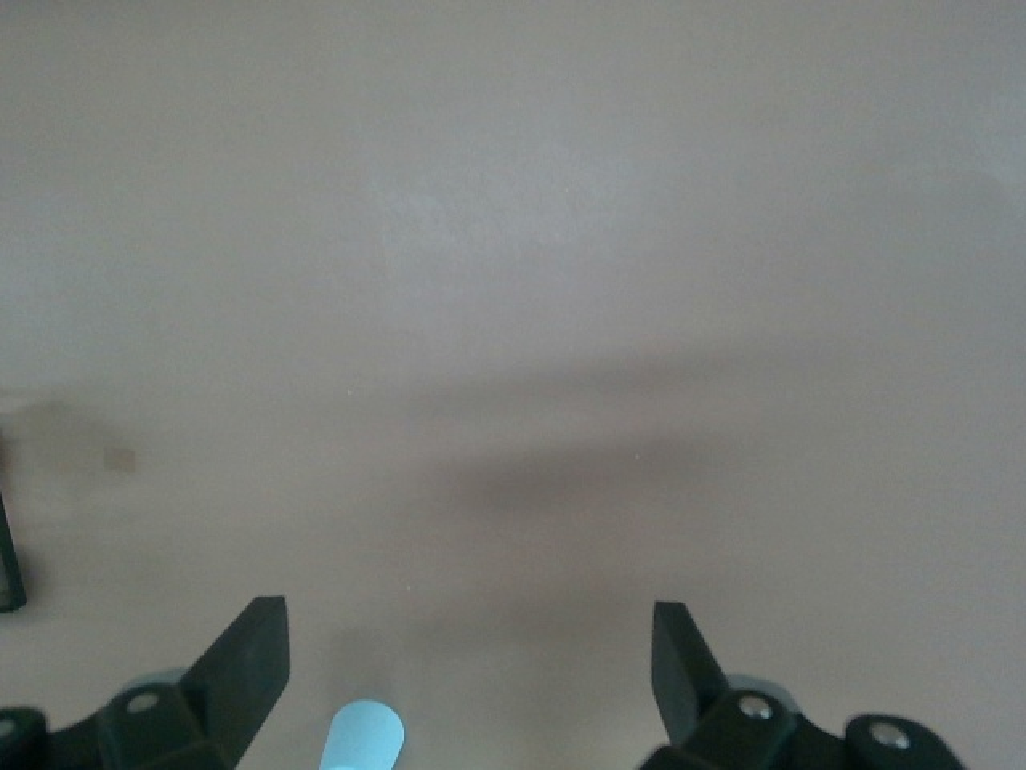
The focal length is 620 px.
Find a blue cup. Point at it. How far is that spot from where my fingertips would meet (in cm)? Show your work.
Where the fingertips would meet: pixel (476, 613), depth: about 16.4 cm
Blue cup: pixel (364, 738), depth: about 57.9 cm
Ahead = object depth - fingertip depth = 57.9 - 16.4 = 41.5 cm
Right of the fingertips: about -13.3 cm
Down from the fingertips: about 27.1 cm
Distance = sqrt(ahead^2 + right^2 + down^2) = sqrt(41.5^2 + (-13.3)^2 + 27.1^2) = 51.3 cm
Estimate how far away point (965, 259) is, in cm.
54.4
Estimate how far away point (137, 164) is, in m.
0.545
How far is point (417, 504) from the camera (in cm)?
59.1
